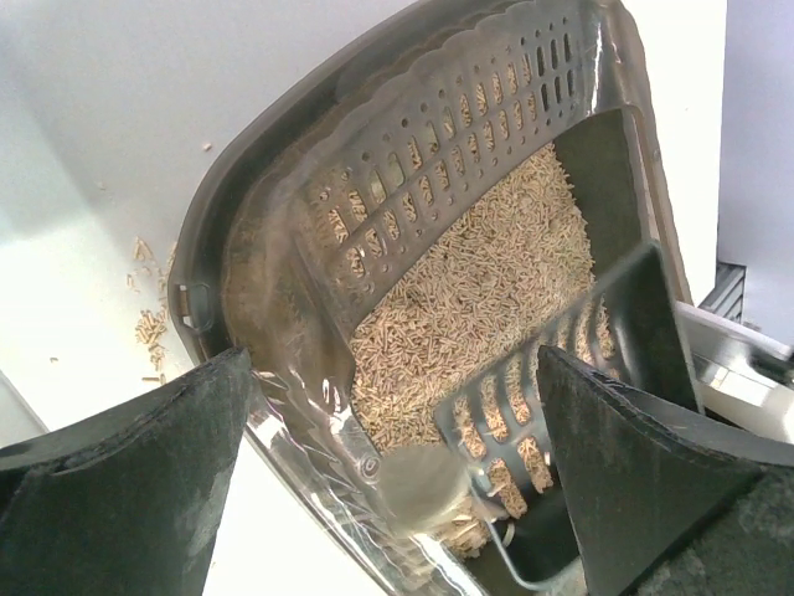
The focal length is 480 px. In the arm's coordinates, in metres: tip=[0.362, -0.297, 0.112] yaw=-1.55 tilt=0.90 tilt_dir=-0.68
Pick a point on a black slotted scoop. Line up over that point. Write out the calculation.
Black slotted scoop: pixel (649, 359)
Spot straight below the gripper: (261, 301)
Gap right in the picture: about 0.093 m
Gap up in the picture: about -0.012 m
Picture right, in the arm's axes = (cos(yaw), sin(yaw)) = (cos(-1.55), sin(-1.55)) = (0.021, -1.000)
Picture up, in the arm's axes = (-sin(yaw), cos(yaw)) = (1.000, 0.021)
Move = gap right * picture right + gap up * picture up = 0.093 * (0.021, -1.000) + (-0.012) * (1.000, 0.021) = (-0.010, -0.093) m
Target = tip + move = (0.362, -0.297) + (-0.010, -0.093) = (0.352, -0.390) m
Length of the move = sqrt((-0.010)^2 + (-0.093)^2) = 0.094 m
Lined up before moving (within 0.02 m)? 0.094 >= 0.02, so no
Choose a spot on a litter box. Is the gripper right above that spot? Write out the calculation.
Litter box: pixel (558, 65)
Spot straight below the gripper: (261, 301)
Gap right in the picture: about 0.110 m
Gap up in the picture: about 0.103 m
Picture right, in the arm's axes = (cos(yaw), sin(yaw)) = (cos(-1.55), sin(-1.55)) = (0.021, -1.000)
Picture up, in the arm's axes = (-sin(yaw), cos(yaw)) = (1.000, 0.021)
Move = gap right * picture right + gap up * picture up = 0.110 * (0.021, -1.000) + 0.103 * (1.000, 0.021) = (0.105, -0.108) m
Target = tip + move = (0.362, -0.297) + (0.105, -0.108) = (0.467, -0.405) m
Length of the move = sqrt(0.105^2 + (-0.108)^2) = 0.151 m
Lined up (within 0.02 m)? 0.151 >= 0.02, so no
